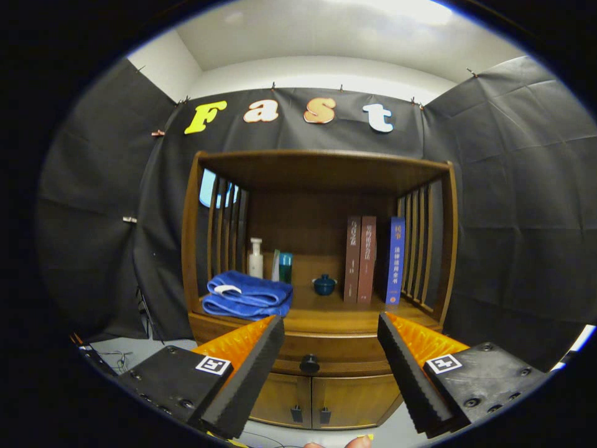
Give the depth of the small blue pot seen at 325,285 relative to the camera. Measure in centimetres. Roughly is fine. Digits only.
57
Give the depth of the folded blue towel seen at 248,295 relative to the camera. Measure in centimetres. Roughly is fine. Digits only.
40
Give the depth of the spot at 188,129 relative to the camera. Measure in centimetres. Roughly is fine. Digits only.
115
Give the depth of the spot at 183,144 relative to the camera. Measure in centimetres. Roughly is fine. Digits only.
114
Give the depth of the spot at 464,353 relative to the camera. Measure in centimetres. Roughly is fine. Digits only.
5
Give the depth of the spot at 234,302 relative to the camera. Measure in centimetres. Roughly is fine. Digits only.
38
